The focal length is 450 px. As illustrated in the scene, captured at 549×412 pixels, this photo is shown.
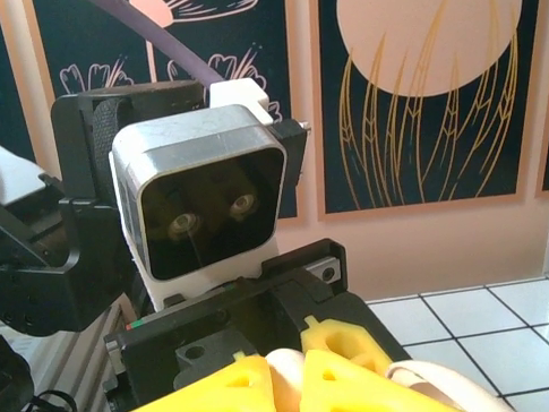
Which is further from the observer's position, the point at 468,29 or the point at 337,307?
the point at 468,29

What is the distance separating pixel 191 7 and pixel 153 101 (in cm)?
41.3

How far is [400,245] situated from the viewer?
70.6 cm

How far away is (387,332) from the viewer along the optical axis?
14.0 centimetres

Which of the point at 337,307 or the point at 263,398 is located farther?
the point at 337,307

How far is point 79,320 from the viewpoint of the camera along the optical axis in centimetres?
23.1

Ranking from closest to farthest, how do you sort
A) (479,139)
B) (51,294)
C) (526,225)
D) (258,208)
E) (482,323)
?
(258,208), (51,294), (482,323), (479,139), (526,225)

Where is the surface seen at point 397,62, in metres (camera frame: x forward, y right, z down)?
(0.618, 0.170, -0.197)

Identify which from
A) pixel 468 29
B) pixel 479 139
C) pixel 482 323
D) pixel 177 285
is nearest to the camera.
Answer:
pixel 177 285

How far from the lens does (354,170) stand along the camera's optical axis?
660mm

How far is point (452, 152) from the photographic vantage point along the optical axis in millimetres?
670

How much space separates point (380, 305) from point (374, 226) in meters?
0.124

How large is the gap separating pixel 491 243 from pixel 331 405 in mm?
746

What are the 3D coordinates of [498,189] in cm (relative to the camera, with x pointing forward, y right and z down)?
(69.9, 35.2, -2.6)

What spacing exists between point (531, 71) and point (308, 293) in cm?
64.8

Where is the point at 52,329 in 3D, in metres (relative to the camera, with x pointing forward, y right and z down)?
(0.238, -0.119, 0.067)

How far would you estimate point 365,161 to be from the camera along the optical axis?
0.658 meters

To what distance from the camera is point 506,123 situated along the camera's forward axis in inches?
26.18

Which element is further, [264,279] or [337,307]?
[264,279]

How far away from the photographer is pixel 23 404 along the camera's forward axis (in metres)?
0.353

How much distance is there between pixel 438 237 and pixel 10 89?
2.120ft

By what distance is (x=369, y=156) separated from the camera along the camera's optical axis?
2.154 ft
